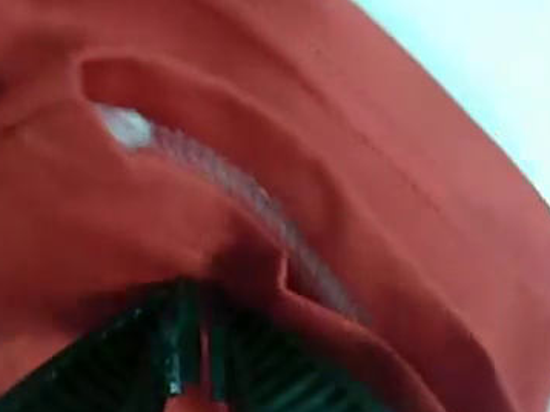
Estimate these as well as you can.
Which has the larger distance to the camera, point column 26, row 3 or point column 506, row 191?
point column 506, row 191

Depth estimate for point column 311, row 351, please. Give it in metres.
0.110 meters

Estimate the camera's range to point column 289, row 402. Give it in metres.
0.099 meters

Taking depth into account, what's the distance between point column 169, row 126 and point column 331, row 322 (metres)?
0.045 meters

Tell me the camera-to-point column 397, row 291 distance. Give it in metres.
0.125 meters

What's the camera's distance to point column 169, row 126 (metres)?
0.118 meters

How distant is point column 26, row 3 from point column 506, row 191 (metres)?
0.089 meters

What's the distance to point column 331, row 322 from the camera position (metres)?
0.125 meters

